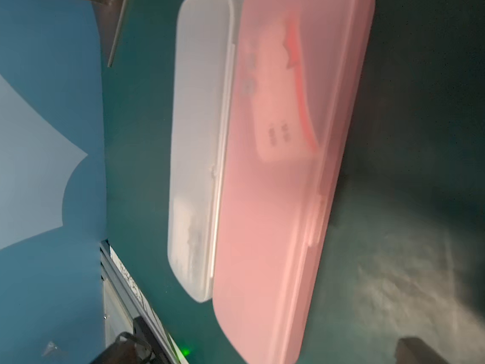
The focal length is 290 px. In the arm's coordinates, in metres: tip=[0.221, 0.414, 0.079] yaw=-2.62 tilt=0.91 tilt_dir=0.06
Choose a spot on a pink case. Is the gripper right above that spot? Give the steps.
Pink case: pixel (308, 7)
Going straight down, the gripper lands at: (360, 301)
Offset right in the picture ≈ -0.021 m
Offset up in the picture ≈ 0.124 m
Picture right, in the arm's axes = (cos(yaw), sin(yaw)) = (cos(-2.62), sin(-2.62)) = (-0.867, -0.498)
Picture up, in the arm's axes = (-sin(yaw), cos(yaw)) = (0.498, -0.867)
Move = offset right * picture right + offset up * picture up = -0.021 * (-0.867, -0.498) + 0.124 * (0.498, -0.867) = (0.080, -0.097) m
New position = tip + move = (0.221, 0.414) + (0.080, -0.097) = (0.301, 0.317) m
Distance to move = sqrt(0.080^2 + (-0.097)^2) = 0.126 m
Lined up (within 0.02 m)? 0.126 >= 0.02, so no
